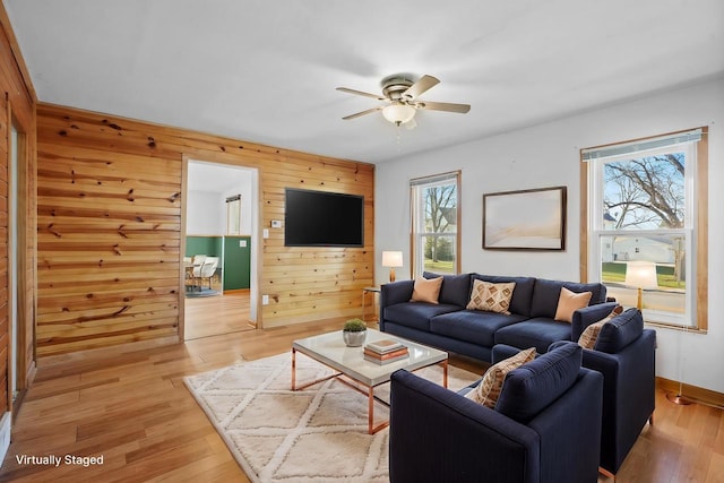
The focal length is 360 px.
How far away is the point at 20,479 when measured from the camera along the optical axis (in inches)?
71.9

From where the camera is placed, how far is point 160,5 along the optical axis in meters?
1.97

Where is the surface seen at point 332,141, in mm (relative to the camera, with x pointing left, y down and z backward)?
(390, -1294, -4633)

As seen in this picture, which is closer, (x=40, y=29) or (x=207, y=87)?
(x=40, y=29)

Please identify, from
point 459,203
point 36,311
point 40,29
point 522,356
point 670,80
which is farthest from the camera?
point 459,203

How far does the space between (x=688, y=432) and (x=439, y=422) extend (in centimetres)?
213

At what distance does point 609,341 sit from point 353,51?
2.32 m

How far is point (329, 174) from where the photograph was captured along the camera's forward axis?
545cm

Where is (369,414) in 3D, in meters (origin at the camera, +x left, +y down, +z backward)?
(-0.05, 1.09, -2.24)

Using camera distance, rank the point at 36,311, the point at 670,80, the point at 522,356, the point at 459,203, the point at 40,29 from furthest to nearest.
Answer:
the point at 459,203, the point at 36,311, the point at 670,80, the point at 40,29, the point at 522,356

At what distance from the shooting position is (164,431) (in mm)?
2258

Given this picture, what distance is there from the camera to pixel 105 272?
368 centimetres

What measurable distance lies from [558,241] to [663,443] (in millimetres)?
1974

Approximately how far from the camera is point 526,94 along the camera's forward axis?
3072 millimetres

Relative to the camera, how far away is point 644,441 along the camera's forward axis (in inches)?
86.1

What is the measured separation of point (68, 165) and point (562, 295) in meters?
4.85

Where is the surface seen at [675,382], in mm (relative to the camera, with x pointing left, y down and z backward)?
(-2585, 1164, -2936)

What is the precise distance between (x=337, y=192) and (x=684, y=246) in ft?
13.3

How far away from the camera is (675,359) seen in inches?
116

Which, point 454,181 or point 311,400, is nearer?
point 311,400

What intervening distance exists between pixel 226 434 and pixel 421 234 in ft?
12.3

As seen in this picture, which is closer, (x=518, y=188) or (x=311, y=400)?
(x=311, y=400)

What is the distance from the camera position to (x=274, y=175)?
487cm
